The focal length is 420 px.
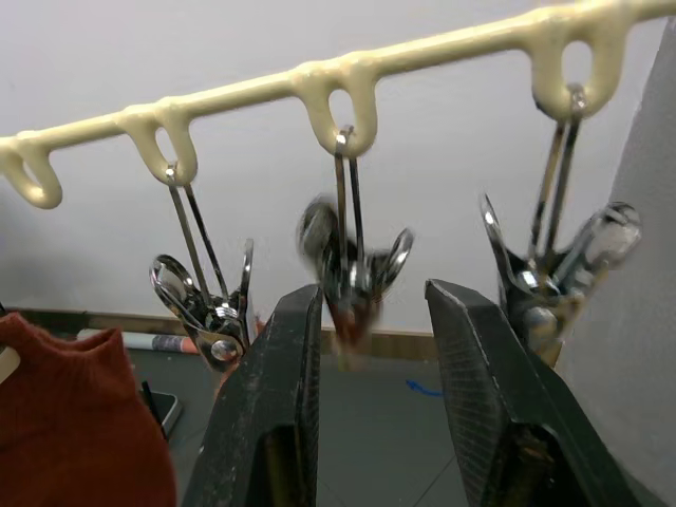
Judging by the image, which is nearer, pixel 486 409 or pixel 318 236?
pixel 486 409

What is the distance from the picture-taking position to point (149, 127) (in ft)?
0.487

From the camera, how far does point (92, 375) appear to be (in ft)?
0.580

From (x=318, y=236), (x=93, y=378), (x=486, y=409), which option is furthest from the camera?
(x=93, y=378)

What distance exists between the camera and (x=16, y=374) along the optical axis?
166mm

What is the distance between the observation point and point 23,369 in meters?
0.164

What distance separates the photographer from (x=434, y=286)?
0.105 meters

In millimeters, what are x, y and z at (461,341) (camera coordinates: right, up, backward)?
(24, -18, -81)

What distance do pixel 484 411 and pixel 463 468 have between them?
17mm

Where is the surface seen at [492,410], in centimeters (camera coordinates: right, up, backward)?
(2.4, -2.5, -6.5)

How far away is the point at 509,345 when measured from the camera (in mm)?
71

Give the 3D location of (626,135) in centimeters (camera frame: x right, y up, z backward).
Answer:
(50.9, 20.1, -71.8)

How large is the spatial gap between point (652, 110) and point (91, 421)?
84.6 centimetres

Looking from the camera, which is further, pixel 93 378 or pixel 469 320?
pixel 93 378

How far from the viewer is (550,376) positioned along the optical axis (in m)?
0.067

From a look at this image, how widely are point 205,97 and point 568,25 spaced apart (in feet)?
0.370

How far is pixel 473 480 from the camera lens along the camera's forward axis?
0.236 ft

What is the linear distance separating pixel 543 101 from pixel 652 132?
0.725 metres

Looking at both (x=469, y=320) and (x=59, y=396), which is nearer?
(x=469, y=320)

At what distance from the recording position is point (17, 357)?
0.553 feet

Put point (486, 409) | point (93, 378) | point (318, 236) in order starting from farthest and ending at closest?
point (93, 378), point (318, 236), point (486, 409)

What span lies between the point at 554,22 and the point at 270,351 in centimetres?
11.1

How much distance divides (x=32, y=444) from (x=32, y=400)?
1.9cm
